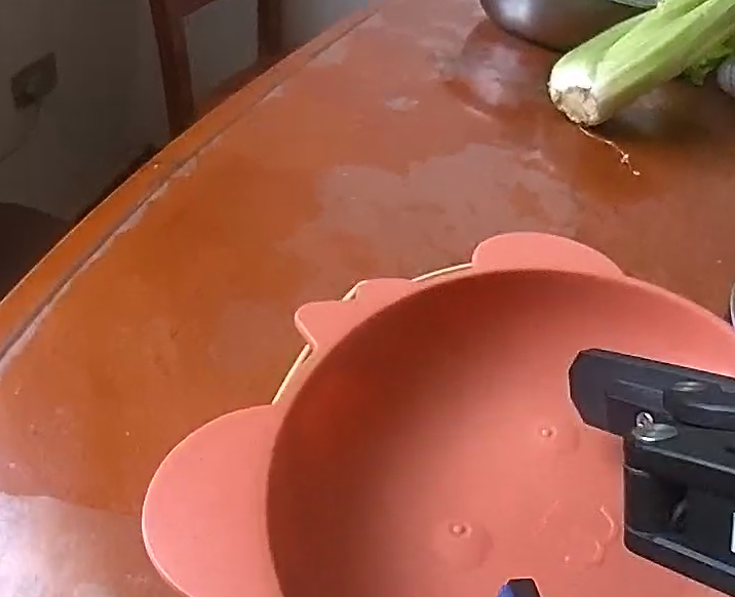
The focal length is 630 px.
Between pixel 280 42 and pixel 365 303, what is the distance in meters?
1.209

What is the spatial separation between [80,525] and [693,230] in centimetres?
29.6

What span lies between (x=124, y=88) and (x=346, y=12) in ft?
1.586

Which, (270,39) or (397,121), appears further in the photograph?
(270,39)

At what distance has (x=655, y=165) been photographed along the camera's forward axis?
33.9cm

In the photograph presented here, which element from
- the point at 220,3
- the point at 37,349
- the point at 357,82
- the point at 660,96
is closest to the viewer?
the point at 37,349

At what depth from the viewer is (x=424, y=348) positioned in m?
0.157

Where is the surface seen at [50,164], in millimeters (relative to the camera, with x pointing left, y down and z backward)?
(603, -283, -1100)

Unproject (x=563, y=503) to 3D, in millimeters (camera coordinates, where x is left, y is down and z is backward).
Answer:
(-47, 48, -141)

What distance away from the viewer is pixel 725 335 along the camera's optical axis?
0.159m

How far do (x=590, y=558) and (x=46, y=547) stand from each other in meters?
0.135

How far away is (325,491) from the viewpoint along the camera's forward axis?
127 millimetres

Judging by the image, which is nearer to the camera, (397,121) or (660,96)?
(397,121)

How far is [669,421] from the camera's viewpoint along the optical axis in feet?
0.361

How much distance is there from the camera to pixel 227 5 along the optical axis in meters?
1.176

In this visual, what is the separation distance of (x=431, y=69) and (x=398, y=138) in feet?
0.365

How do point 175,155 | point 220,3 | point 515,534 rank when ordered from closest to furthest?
point 515,534 → point 175,155 → point 220,3

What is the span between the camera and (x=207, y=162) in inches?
10.82

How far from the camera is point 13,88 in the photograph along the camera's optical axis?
934 millimetres

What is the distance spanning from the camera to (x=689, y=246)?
279 millimetres

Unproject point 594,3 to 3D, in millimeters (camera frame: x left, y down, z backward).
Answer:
(-160, -227, -414)

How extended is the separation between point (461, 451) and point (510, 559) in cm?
2.9

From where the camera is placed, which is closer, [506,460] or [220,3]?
[506,460]
